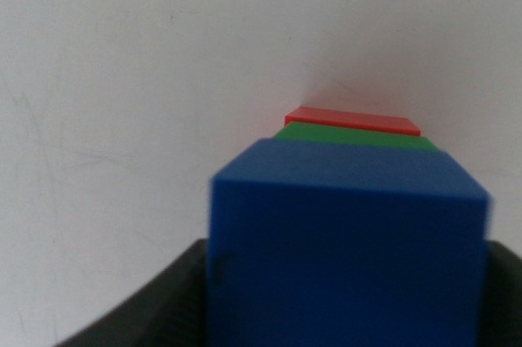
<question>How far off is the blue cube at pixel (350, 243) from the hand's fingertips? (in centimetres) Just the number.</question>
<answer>2.8</answer>
